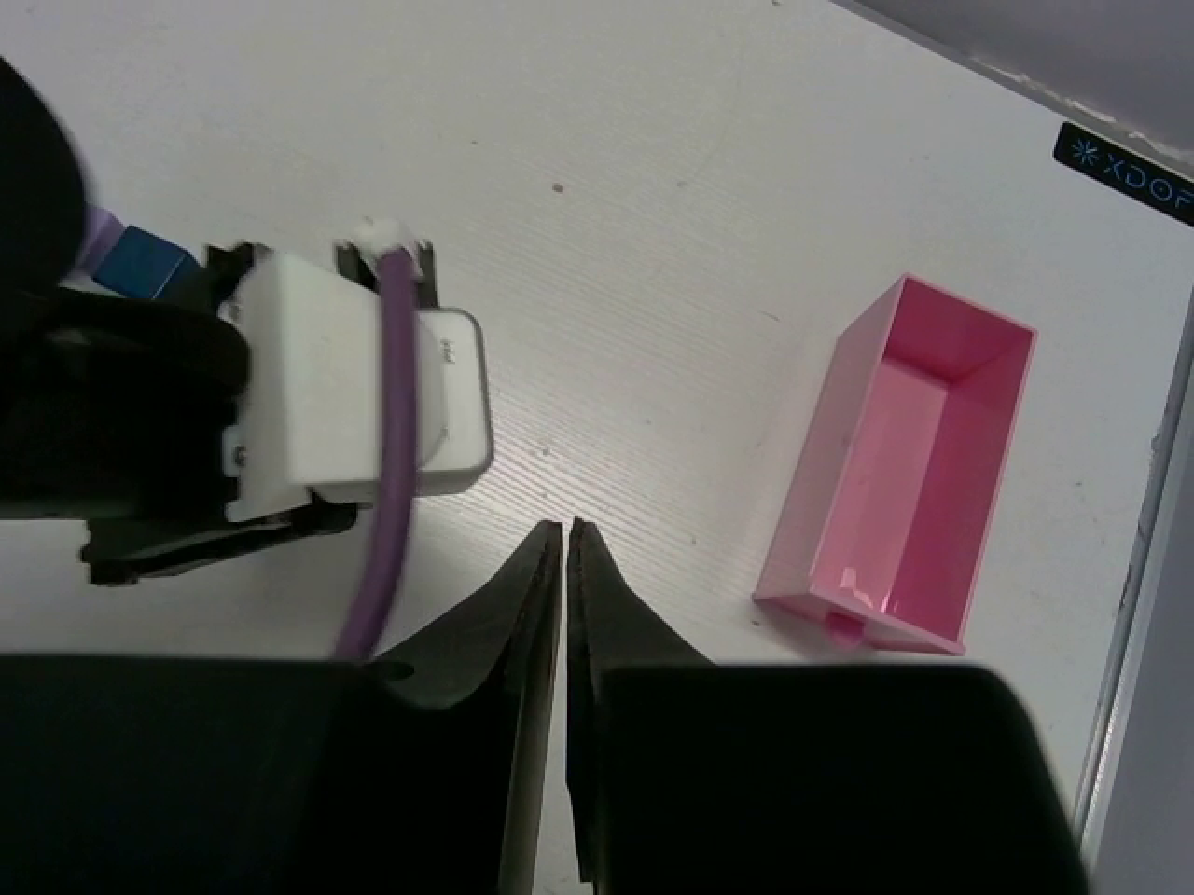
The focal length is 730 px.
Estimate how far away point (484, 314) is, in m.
0.400
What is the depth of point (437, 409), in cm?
15.1
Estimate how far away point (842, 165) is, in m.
0.454
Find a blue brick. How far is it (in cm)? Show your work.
Pixel: (142, 261)
Edge pixels: (110, 250), (173, 282)
Apparent span = sqrt((173 - 110)^2 + (282 - 250)^2) = 71 px
True span: about 3.0 cm
Depth = focal length * true span / apparent span = 730 * 3.0 / 71 = 30.8 cm
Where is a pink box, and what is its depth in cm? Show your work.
Pixel: (877, 549)
Edge pixels: (851, 643), (963, 301)
Apparent span = sqrt((963 - 851)^2 + (643 - 301)^2) = 360 px
True span: about 17.7 cm
Depth = focal length * true span / apparent span = 730 * 17.7 / 360 = 35.9 cm
